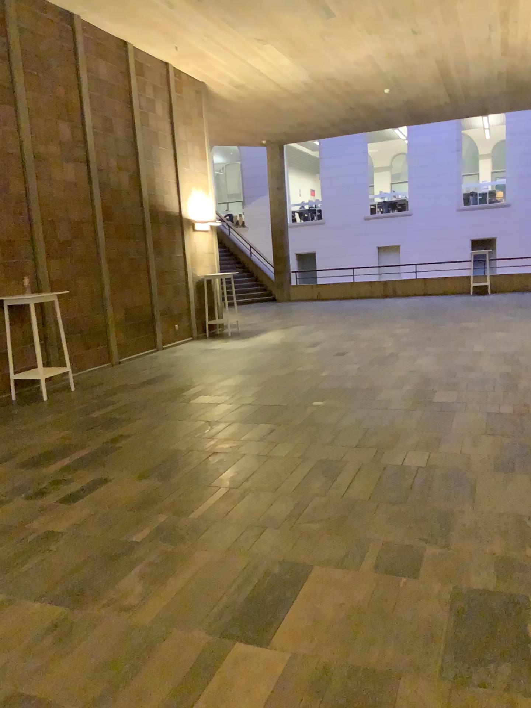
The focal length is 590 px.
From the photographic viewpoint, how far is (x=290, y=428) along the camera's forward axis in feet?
15.7

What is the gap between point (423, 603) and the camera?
236 cm

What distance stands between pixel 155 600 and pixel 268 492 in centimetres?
118

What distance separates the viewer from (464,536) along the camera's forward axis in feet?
9.39

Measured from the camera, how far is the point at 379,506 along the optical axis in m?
3.27

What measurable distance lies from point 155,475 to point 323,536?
1443 millimetres

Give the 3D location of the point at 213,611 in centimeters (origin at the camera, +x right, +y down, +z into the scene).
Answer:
(-21, 108, 240)

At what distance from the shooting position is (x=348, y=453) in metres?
4.14

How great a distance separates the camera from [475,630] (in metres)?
2.18

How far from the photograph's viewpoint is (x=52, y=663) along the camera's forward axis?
84.4 inches

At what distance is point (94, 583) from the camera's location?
265 cm

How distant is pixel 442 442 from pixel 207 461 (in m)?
1.68

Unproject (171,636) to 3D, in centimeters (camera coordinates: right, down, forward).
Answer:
(-36, 111, 226)

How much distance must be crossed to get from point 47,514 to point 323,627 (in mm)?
1920

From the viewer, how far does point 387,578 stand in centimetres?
255

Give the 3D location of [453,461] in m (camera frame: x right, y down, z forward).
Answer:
(1.23, 0.75, 3.83)
